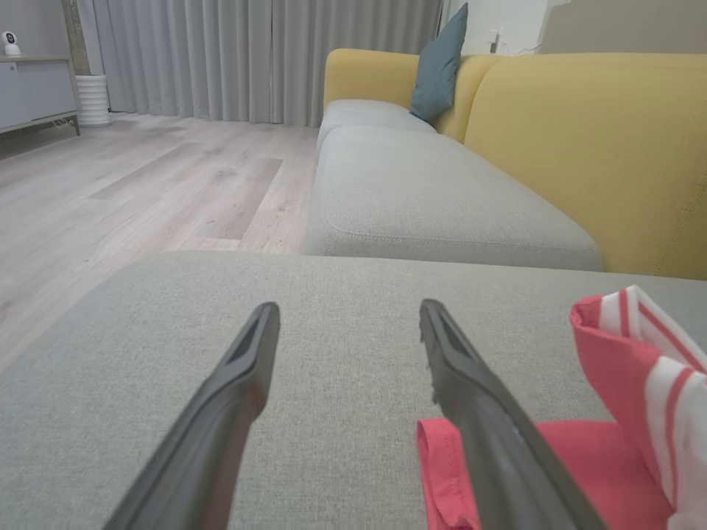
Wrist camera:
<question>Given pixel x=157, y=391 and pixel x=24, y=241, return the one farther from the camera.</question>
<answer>Looks like pixel x=24, y=241.</answer>
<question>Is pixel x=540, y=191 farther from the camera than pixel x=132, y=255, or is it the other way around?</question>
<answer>Pixel x=132, y=255 is further away.</answer>
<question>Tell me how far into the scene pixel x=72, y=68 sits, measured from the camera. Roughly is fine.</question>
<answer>About 239 centimeters.</answer>
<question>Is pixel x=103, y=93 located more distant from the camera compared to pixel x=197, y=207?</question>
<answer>yes</answer>
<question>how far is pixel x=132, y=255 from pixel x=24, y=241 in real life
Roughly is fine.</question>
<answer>Roughly 40 centimeters.</answer>
